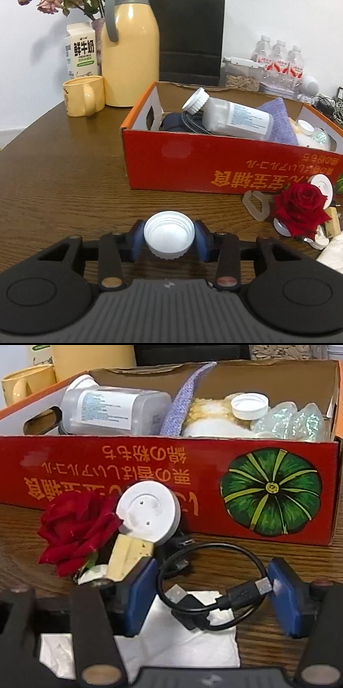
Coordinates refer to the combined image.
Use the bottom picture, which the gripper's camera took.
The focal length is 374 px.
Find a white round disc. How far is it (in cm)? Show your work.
Position in the image: (148, 509)
Edges: (118, 502), (180, 519)
Span in pixels = √((180 − 118)² + (519 − 502)²) = 64 px
Physical span ≈ 4.0 cm
Depth = focal length × physical span / span in pixels = 374 × 4.0 / 64 = 23.4 cm
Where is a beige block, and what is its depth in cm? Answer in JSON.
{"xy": [127, 552], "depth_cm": 19.5}
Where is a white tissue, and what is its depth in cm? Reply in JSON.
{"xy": [182, 642], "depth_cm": 15.4}
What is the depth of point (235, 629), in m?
0.16
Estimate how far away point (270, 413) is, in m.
0.29
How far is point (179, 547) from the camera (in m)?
0.21
